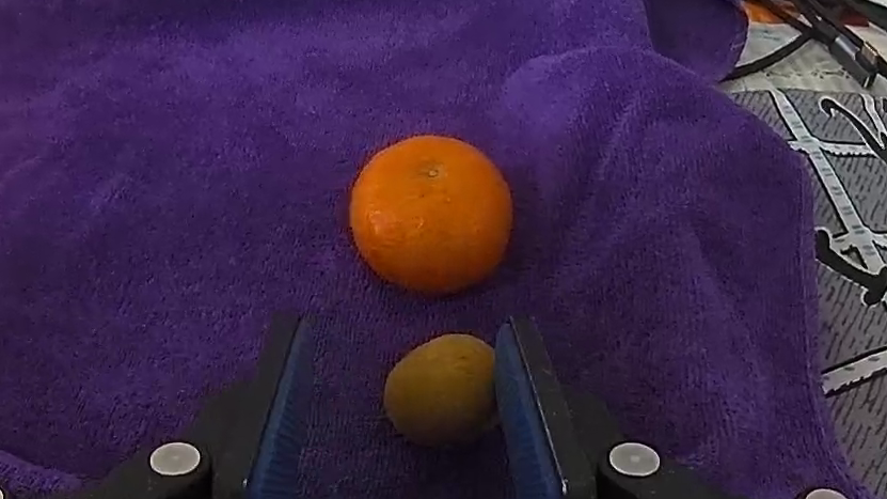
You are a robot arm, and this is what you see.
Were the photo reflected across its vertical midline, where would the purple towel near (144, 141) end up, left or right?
right
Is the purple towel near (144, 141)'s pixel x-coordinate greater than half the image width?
no
